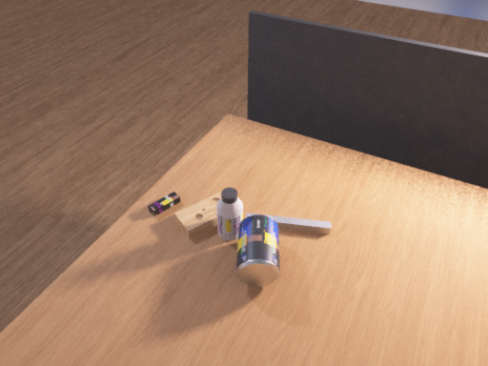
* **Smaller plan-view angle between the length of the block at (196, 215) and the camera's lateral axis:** 35 deg
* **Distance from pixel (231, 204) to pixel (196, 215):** 0.11 m
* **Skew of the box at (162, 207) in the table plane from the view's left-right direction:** 42 deg
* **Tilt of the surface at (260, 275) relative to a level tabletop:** 90 deg
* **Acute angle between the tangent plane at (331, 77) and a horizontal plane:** 90 deg
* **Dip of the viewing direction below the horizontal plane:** 42 deg
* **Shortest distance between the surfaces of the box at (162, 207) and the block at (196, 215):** 0.04 m
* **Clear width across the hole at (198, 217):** 0.02 m
